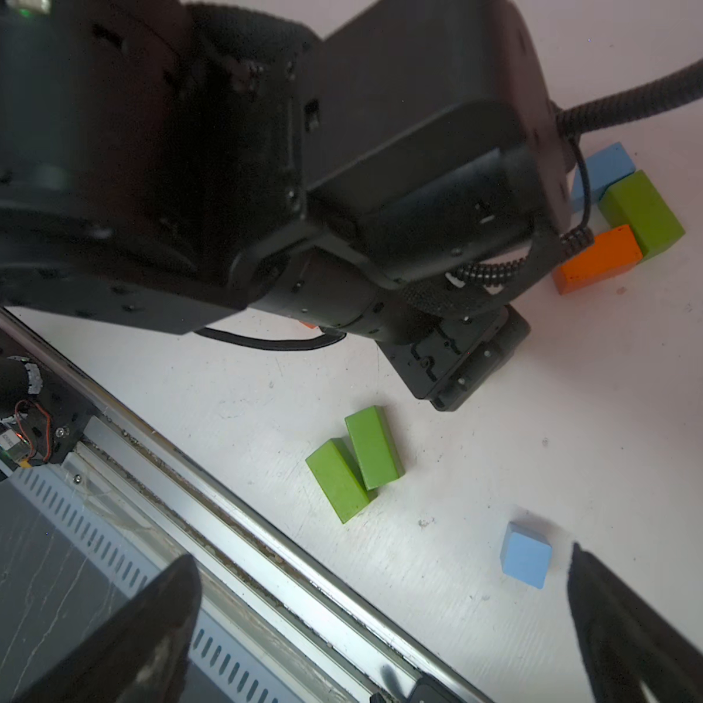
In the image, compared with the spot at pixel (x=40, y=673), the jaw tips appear higher.
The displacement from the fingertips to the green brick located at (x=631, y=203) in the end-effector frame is 8in right, 2in up and 11in forward.
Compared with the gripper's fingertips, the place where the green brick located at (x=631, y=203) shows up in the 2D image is higher.
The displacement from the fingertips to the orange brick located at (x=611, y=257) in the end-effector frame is 7in right, 0in up and 10in forward.
